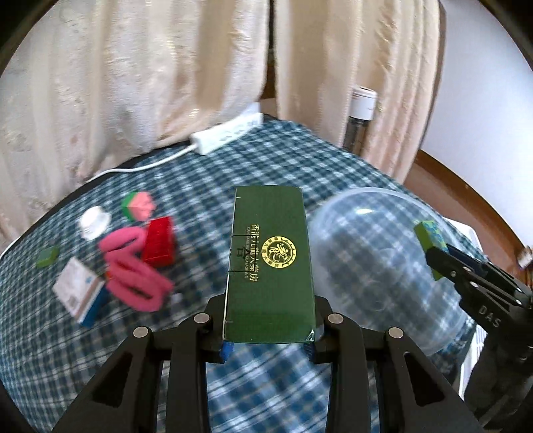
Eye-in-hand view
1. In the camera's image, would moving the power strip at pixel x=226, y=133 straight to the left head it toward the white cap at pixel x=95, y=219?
Yes
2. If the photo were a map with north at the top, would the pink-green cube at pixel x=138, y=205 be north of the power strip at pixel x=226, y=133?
No
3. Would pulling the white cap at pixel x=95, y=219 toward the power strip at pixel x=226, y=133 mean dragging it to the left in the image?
No
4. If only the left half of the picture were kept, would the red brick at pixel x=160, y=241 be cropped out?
No
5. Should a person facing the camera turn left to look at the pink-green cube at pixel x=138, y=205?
No
